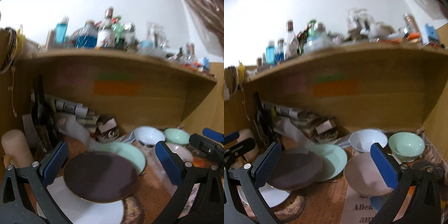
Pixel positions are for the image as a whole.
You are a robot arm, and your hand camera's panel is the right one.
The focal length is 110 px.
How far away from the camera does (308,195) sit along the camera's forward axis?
209 millimetres

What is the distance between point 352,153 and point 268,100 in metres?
0.490

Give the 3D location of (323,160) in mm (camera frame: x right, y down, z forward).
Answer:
(-42, 173, 349)

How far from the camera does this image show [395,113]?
0.411m

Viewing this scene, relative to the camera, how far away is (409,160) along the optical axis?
0.822ft

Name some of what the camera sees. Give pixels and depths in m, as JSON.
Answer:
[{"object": "pink bowl", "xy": [364, 175], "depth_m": 0.262}]

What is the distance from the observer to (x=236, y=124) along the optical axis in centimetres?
30.4

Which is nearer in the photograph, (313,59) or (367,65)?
(313,59)

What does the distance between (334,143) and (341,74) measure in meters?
0.285

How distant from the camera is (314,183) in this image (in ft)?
0.823

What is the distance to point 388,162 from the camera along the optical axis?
74 millimetres

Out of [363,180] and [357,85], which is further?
[357,85]

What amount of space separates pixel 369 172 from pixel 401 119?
0.279 m

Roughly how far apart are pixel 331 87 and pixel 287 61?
0.244 metres

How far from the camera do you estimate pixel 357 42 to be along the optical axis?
186 mm

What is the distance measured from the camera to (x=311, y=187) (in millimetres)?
233

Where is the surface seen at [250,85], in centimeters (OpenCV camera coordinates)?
(-39.7, -12.8, 36.9)

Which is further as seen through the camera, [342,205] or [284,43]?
[284,43]
